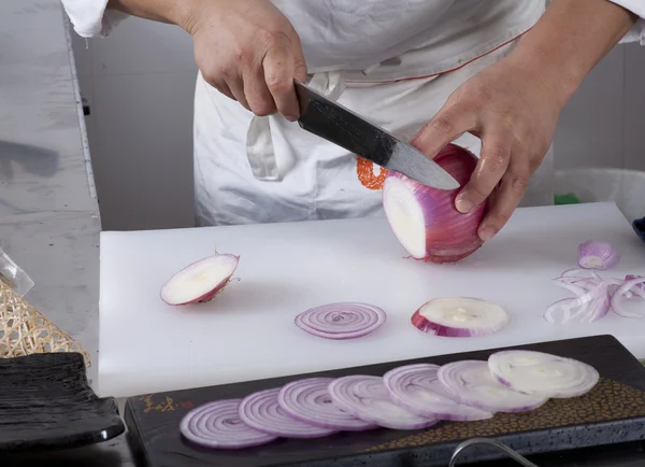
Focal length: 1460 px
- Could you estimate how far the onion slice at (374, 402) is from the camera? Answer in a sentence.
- The onion slice at (374, 402) has a depth from the camera of 110.1 cm.
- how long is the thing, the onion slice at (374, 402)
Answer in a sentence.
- The longest measurement of the onion slice at (374, 402) is around 7.9 cm.
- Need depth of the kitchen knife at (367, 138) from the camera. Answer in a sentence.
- The distance from the camera to the kitchen knife at (367, 138) is 132.8 cm.
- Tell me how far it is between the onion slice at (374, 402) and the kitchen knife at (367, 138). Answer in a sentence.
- The 3D distance between the onion slice at (374, 402) and the kitchen knife at (367, 138) comes to 31.2 cm.
